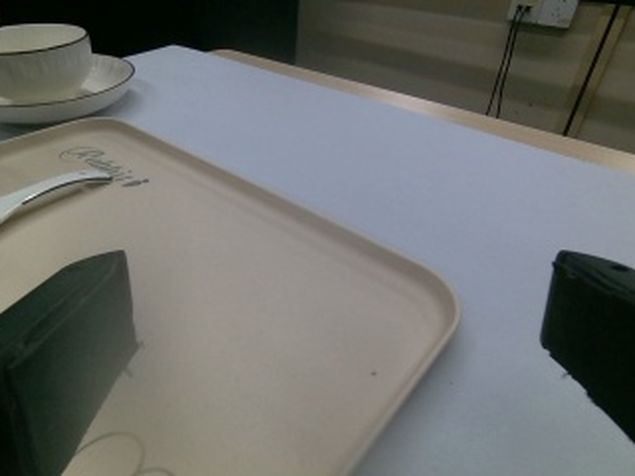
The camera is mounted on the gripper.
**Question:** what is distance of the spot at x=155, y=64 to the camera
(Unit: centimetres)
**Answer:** 58.4 cm.

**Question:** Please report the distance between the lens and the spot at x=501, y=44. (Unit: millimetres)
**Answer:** 1324 mm.

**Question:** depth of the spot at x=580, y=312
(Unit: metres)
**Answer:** 0.077 m.

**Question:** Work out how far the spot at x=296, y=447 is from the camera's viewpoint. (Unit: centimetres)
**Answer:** 17.0 cm.

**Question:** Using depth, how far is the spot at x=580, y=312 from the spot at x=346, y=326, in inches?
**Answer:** 5.9 in.

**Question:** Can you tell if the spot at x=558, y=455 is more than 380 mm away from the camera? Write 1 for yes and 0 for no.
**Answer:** 0

